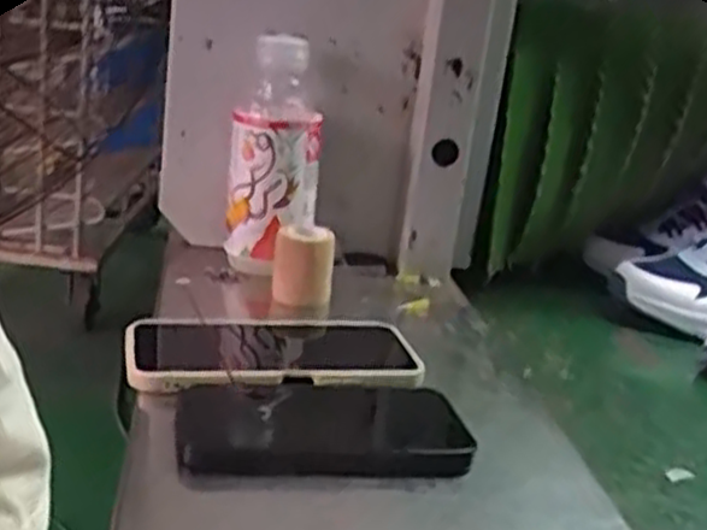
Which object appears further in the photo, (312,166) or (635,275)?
(635,275)

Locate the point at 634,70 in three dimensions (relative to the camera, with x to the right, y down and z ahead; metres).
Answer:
(0.229, -0.159, 0.756)

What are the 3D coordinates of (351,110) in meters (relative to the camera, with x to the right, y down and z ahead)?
(-0.002, -0.126, 0.743)

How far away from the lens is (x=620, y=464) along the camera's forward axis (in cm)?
53.9

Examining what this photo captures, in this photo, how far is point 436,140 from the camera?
70.2 centimetres

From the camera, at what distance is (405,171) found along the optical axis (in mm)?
724

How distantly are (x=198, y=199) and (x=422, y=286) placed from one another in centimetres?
19.0

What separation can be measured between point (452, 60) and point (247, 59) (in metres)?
0.153

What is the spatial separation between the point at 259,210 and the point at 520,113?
226 mm

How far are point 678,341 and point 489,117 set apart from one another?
0.236 m

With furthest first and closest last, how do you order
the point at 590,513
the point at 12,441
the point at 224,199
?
the point at 224,199 → the point at 590,513 → the point at 12,441

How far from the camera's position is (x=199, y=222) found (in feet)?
2.351

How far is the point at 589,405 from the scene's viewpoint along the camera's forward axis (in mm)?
622

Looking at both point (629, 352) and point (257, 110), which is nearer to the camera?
point (257, 110)

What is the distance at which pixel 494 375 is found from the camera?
577mm

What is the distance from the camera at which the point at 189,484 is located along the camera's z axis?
1.416ft

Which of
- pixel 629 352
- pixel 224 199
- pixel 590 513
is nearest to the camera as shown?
pixel 590 513

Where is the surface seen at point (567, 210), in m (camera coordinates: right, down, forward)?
(0.185, -0.047, 0.797)

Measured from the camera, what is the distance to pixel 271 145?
2.162 ft

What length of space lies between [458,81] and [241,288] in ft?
0.742

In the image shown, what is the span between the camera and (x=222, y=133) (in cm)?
68.9

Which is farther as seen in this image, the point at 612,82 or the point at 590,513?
the point at 612,82
